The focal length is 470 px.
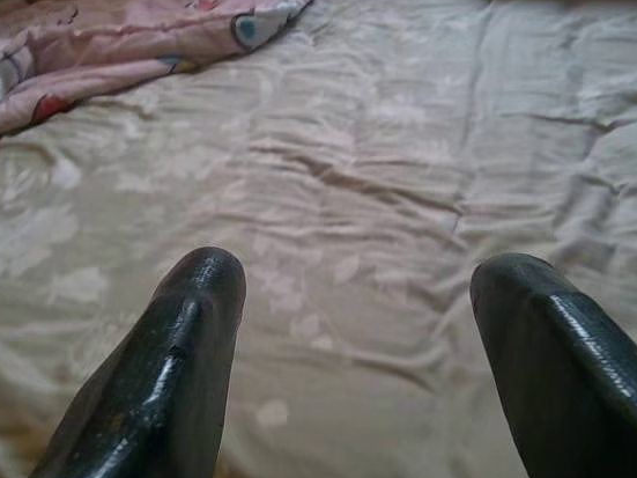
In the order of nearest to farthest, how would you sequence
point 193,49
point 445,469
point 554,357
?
point 554,357
point 445,469
point 193,49

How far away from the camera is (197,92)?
0.69m

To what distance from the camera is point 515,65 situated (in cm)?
70.7

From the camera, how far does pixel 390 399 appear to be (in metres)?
0.32

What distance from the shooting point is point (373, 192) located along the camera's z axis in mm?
500

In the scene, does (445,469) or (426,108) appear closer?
(445,469)

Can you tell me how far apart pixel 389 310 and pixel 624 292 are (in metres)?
0.20

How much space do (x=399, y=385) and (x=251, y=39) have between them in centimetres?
64.8

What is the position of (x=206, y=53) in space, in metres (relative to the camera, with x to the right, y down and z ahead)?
(-0.182, -0.298, 0.756)

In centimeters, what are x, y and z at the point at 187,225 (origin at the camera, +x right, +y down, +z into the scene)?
(-13.4, -1.4, 47.6)

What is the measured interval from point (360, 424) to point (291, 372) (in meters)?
0.06

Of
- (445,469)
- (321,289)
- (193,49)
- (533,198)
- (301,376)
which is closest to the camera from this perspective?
(445,469)

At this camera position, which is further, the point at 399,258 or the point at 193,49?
the point at 193,49

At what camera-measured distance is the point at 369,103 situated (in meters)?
0.65

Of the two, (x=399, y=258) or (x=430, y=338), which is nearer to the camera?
(x=430, y=338)

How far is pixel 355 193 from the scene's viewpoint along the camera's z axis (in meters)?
0.50

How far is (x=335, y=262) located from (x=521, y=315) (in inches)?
13.69

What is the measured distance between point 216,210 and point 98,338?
17.5cm

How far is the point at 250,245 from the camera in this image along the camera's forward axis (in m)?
0.45

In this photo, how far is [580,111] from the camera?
59.7 centimetres

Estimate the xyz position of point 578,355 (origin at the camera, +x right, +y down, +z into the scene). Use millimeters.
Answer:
(36, 16, 64)

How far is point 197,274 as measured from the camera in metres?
0.09

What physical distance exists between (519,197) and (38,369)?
0.46 m
